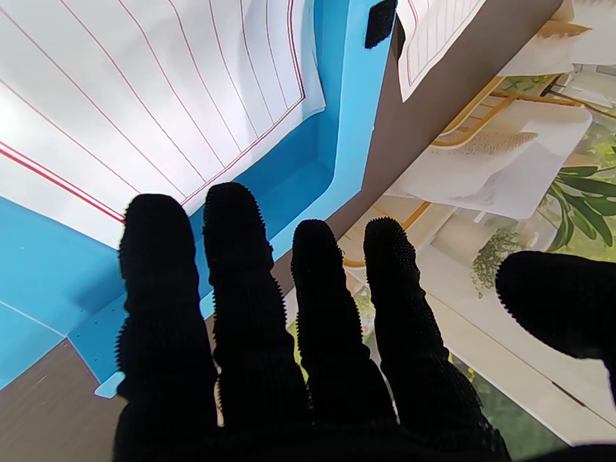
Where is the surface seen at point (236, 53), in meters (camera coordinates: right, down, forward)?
(-0.038, -0.095, 0.189)

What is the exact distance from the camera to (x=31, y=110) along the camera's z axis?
0.436 ft

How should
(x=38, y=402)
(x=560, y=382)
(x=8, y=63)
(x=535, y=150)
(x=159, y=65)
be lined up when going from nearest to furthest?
1. (x=8, y=63)
2. (x=159, y=65)
3. (x=38, y=402)
4. (x=560, y=382)
5. (x=535, y=150)

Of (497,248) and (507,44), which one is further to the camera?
(507,44)

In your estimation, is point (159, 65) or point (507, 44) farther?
point (507, 44)

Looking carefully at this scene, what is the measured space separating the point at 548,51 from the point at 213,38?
33.68 inches

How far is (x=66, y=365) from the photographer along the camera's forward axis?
0.833ft

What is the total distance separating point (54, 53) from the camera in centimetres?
12.7

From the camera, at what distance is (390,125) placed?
451mm

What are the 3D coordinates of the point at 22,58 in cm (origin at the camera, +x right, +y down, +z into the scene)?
(-9.4, -5.7, 12.2)

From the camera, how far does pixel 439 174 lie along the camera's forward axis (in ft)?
1.934

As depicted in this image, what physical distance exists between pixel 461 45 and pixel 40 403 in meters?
0.592

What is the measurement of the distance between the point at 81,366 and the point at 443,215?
1.587ft

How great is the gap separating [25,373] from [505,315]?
19.46 inches

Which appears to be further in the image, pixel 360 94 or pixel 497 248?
pixel 497 248

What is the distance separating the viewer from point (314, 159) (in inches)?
13.25

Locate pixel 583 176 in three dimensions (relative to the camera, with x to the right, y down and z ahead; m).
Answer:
(0.447, -0.089, 0.533)

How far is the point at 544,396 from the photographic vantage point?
402mm

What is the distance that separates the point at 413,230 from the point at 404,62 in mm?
252

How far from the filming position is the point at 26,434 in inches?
10.50

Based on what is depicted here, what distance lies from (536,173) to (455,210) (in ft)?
0.516

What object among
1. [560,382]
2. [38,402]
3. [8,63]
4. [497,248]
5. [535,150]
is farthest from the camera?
[535,150]

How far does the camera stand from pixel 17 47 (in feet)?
0.390
